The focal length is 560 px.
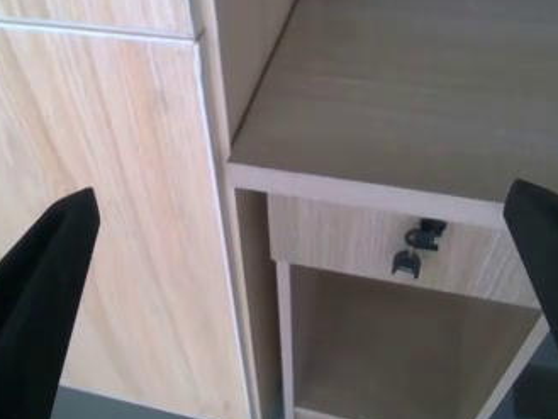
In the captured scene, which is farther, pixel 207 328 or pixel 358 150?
pixel 207 328

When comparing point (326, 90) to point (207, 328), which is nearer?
point (326, 90)

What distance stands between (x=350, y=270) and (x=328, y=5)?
0.29 m

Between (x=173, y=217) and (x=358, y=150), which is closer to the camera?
(x=358, y=150)

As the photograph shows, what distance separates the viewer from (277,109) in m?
0.50

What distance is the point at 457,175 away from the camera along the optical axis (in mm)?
447

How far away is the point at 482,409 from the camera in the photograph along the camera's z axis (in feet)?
2.46

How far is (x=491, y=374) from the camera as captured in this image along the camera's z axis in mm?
734

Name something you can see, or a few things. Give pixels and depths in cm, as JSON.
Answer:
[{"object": "counter", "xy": [468, 65], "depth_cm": 54.1}]

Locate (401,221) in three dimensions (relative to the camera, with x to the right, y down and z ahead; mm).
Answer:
(101, 11, 467)

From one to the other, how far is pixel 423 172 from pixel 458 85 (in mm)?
123

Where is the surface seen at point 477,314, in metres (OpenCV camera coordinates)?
(0.308, 0.165, 0.879)

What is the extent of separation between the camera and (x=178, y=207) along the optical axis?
0.52 meters

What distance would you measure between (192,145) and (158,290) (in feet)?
0.83

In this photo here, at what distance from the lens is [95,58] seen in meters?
0.41

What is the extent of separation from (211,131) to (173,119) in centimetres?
3.1

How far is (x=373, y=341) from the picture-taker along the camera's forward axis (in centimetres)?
97.3

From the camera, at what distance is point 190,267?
0.59 metres
